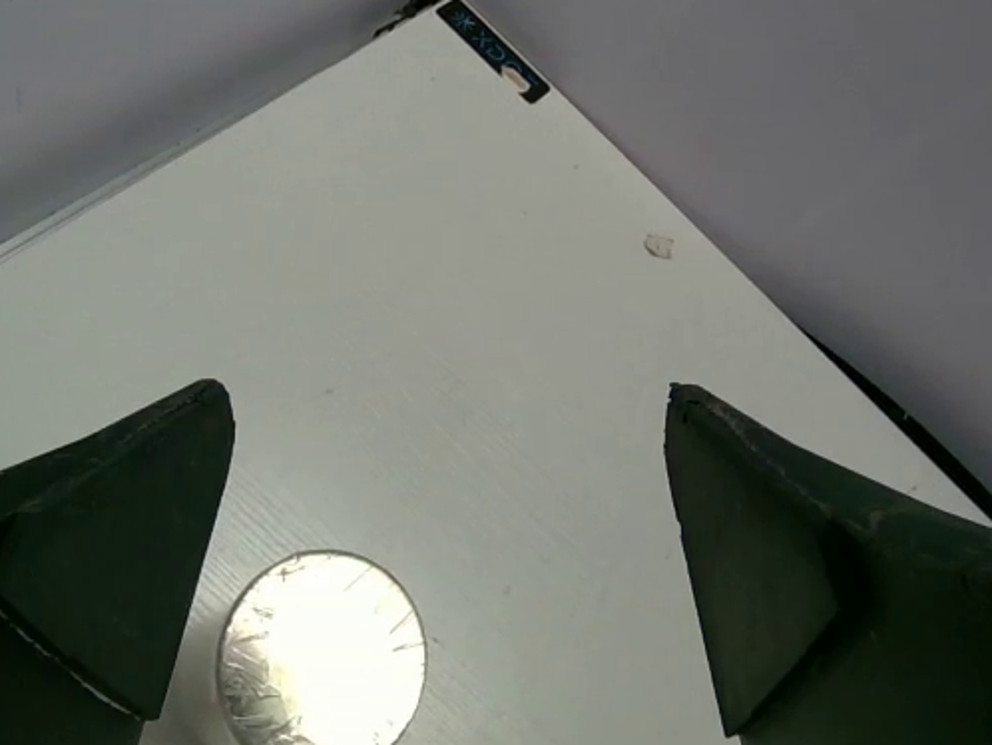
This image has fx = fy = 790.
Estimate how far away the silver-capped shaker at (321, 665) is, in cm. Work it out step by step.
Physical size ≈ 6.7 cm
Edges: (218, 665), (425, 665)
Size in the image = 425 - 218 = 207 px
Distance = focal length × physical size / size in the image = 790 × 6.7 / 207 = 25.6 cm
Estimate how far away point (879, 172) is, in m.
0.574
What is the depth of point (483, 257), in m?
0.545
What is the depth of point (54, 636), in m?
0.087
